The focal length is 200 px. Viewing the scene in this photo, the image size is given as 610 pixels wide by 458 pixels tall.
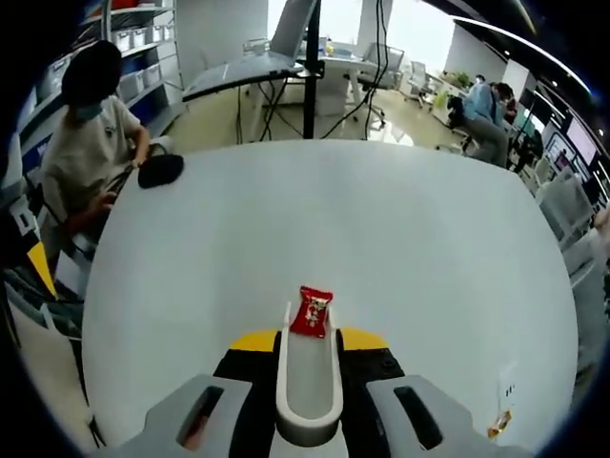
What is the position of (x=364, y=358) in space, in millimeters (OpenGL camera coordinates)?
(24, -52, -72)

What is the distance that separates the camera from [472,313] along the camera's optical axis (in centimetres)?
17.7

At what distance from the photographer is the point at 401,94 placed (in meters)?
3.077

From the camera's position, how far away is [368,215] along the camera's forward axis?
24.7 cm

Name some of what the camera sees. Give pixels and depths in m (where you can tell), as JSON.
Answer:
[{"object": "seated person", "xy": [81, 143]}, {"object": "small red snack packet", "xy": [312, 312], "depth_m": 0.167}, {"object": "white table", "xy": [381, 229], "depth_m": 0.236}]

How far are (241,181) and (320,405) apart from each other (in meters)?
0.285

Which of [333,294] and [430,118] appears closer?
[333,294]

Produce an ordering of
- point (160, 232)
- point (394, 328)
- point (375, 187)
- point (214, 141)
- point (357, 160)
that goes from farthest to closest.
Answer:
point (214, 141), point (357, 160), point (375, 187), point (160, 232), point (394, 328)

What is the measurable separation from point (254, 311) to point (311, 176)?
194 mm

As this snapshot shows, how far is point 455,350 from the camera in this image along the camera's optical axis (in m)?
0.154

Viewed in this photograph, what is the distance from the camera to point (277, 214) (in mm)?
239

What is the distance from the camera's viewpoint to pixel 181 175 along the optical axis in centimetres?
27.5

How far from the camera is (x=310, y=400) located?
0.133 metres

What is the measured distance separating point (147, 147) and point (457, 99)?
249.1cm

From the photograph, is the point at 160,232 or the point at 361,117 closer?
the point at 160,232

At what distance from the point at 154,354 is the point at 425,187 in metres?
0.437

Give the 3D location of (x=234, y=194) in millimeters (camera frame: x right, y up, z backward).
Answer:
(-99, 56, -254)

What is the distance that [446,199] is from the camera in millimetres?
280
